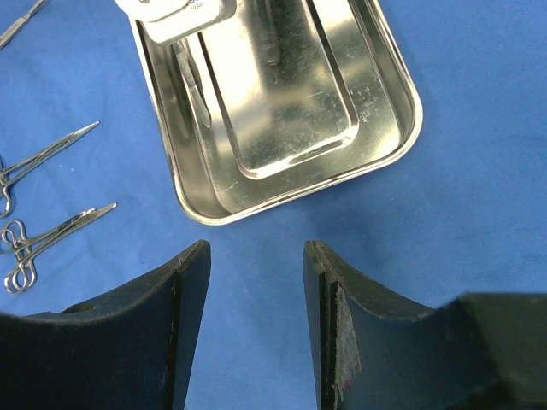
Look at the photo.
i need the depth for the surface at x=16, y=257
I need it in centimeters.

31.9cm

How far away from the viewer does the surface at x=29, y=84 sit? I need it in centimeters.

32.9cm

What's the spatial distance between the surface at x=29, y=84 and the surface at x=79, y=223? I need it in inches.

6.1in

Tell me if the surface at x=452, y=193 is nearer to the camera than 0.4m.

yes

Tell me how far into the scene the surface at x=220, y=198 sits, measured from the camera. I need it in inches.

10.3in

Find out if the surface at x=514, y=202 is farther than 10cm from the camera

yes

